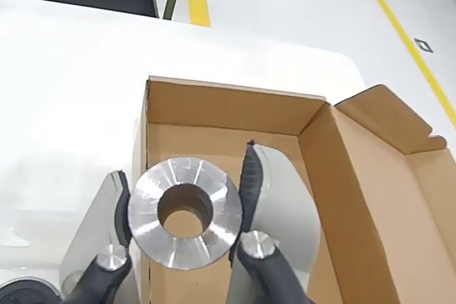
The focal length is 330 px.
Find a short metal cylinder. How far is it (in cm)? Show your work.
Location: (205, 187)
Opposite edges: (128, 213), (241, 213)
Size in pixels = 241 − 128 = 113 px
Real size ≈ 3.8 cm
Depth = focal length × real size ÷ size in pixels = 330 × 3.8 ÷ 113 = 11.1 cm
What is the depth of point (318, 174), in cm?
37.7
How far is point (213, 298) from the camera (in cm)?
29.7
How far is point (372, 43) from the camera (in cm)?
175.3
